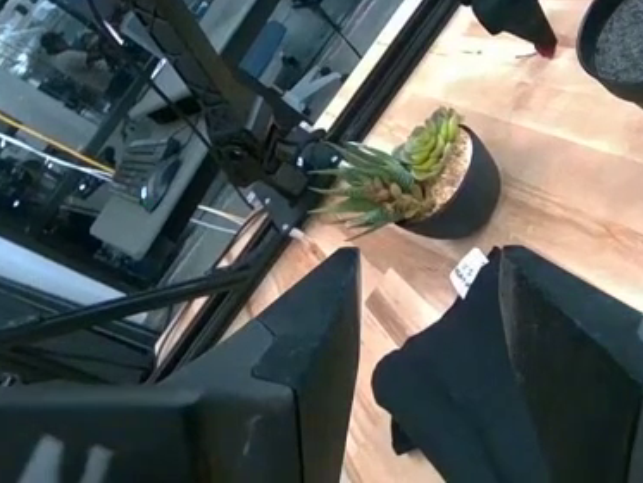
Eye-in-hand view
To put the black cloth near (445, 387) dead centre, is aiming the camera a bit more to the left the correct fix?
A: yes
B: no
B

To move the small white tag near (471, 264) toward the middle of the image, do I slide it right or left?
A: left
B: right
A

